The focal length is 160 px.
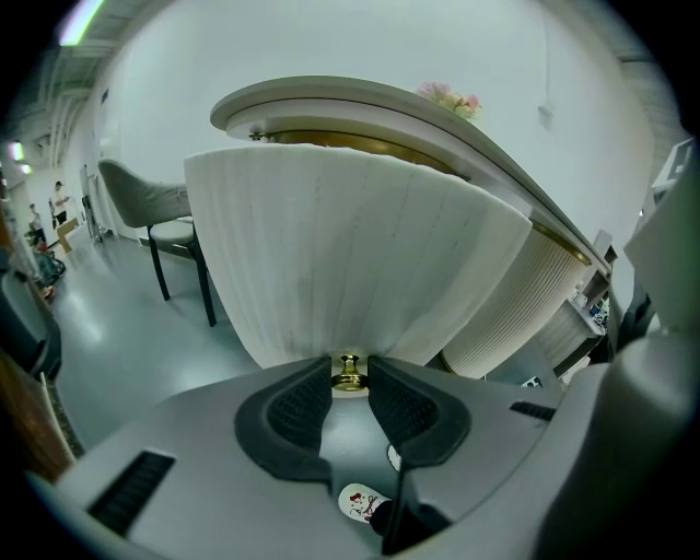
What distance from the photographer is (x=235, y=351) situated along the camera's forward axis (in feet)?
2.047

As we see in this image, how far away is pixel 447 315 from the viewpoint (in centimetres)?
9.4

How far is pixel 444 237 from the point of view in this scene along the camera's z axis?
0.065m

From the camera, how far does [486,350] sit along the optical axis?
56.2cm

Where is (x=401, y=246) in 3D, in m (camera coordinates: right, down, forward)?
(0.023, -0.013, 0.069)

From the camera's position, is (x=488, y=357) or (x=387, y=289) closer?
(x=387, y=289)

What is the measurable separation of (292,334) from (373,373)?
5.8 centimetres

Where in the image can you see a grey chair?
[152, 213]

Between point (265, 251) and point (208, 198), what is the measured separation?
0.043m

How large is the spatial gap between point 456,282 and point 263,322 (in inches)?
4.79

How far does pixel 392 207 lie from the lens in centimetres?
6.0

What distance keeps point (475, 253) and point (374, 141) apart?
169 mm

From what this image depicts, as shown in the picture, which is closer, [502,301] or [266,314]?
[266,314]

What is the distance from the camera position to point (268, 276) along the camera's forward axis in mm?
84

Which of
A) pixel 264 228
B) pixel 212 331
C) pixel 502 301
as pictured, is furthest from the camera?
pixel 212 331

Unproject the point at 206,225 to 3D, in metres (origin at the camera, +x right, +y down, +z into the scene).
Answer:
(-0.081, -0.029, 0.075)

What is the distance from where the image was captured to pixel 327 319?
0.094m

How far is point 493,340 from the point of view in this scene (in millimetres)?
532

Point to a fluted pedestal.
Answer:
(526,318)

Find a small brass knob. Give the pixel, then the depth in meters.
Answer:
(348, 372), 0.100 meters
